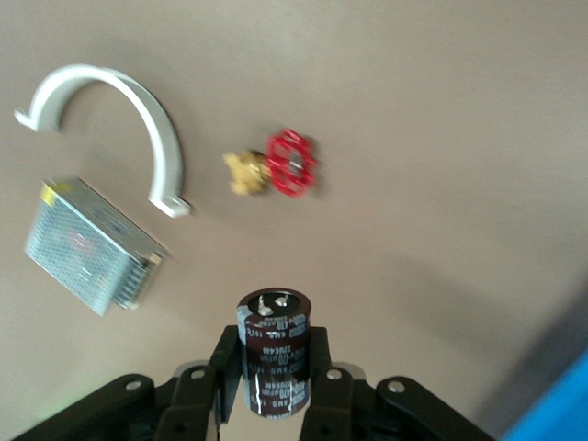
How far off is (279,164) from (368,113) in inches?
3.22

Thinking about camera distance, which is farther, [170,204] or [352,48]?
[170,204]

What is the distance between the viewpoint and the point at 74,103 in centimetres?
35.8

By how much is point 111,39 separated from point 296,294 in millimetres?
313

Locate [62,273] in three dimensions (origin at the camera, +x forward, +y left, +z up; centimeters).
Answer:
(38.8, 25.8, -5.4)

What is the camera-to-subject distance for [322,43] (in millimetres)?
270

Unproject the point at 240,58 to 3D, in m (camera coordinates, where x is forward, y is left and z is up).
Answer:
(0.292, 0.047, 0.137)

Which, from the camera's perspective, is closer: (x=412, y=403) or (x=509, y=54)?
(x=412, y=403)

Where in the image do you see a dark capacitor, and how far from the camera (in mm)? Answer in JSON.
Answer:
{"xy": [275, 350], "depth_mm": 135}

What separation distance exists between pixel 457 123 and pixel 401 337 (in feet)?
0.626

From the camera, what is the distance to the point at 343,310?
33.5cm

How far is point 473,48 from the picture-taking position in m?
0.242

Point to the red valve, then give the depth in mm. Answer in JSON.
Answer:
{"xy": [289, 163], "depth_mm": 266}

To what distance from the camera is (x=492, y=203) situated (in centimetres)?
26.8

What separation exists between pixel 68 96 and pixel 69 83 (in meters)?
0.024

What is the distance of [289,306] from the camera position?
147 mm

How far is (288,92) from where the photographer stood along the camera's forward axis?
28.9cm

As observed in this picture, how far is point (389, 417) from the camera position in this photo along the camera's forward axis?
10.4 centimetres

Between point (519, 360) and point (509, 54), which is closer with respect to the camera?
point (509, 54)
